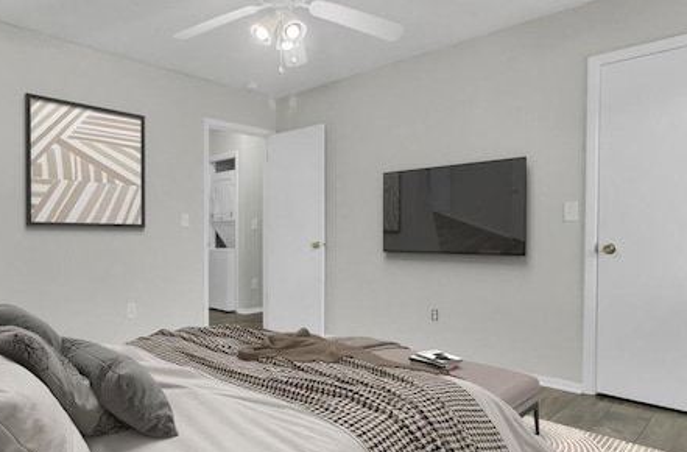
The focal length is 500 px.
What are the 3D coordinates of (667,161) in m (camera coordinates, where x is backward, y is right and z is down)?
(-3.14, 1.91, -0.38)

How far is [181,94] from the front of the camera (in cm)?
449

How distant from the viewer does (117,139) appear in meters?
3.97

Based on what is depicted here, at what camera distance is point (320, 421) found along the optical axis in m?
1.34

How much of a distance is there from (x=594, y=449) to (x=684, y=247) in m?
1.35

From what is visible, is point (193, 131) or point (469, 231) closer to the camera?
point (469, 231)

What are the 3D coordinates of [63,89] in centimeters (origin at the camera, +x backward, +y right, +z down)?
(-367, -216, -105)

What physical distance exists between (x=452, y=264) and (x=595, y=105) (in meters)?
1.48

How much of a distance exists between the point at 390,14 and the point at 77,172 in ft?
8.59

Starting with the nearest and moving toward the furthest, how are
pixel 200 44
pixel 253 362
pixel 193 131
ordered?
pixel 253 362, pixel 200 44, pixel 193 131

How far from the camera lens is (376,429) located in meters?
1.35

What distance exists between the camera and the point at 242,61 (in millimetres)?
4219

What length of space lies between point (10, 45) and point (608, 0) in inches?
160

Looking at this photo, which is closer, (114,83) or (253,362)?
(253,362)

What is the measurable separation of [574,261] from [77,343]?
3133 mm

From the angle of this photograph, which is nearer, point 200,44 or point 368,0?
point 368,0

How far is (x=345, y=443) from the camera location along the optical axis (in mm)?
1261

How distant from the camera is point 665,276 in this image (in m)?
3.13

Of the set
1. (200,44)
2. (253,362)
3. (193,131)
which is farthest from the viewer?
(193,131)

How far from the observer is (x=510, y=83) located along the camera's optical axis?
378cm

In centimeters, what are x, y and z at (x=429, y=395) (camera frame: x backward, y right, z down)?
(-159, 27, 54)

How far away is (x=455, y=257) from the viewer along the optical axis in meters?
4.03

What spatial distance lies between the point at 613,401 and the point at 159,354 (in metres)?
2.83
